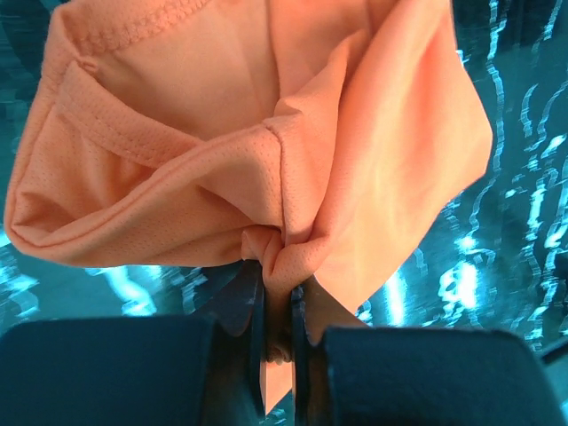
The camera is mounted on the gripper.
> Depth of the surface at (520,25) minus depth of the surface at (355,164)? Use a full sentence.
The additional distance from the camera to the surface at (520,25), beyond the surface at (355,164), is 10.5 centimetres.
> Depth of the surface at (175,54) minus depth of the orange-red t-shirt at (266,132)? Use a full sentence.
The additional distance from the camera to the surface at (175,54), beyond the orange-red t-shirt at (266,132), is 4.6 centimetres.
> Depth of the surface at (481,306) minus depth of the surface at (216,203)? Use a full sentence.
The additional distance from the camera to the surface at (481,306), beyond the surface at (216,203), is 22.4 centimetres.
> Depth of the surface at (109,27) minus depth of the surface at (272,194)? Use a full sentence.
The additional distance from the camera to the surface at (109,27), beyond the surface at (272,194), is 2.7 centimetres.
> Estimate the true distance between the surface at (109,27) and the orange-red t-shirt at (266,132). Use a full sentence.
The straight-line distance between the surface at (109,27) and the orange-red t-shirt at (266,132) is 8.7 centimetres.
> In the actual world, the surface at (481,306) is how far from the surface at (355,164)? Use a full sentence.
The surface at (481,306) and the surface at (355,164) sit about 30.6 centimetres from each other.
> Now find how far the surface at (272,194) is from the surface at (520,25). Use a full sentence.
Measured point to point, the surface at (520,25) and the surface at (272,194) are 24.0 centimetres apart.
